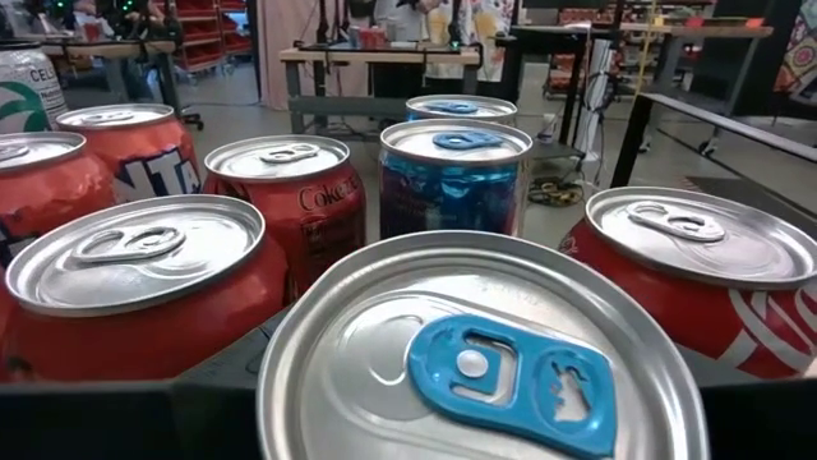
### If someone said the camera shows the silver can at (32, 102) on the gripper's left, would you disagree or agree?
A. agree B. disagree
A

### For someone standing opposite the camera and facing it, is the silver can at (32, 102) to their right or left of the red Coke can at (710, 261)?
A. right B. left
A

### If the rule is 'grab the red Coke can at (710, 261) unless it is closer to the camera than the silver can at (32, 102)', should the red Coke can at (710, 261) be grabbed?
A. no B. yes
A

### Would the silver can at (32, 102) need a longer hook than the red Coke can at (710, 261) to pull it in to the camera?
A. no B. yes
B

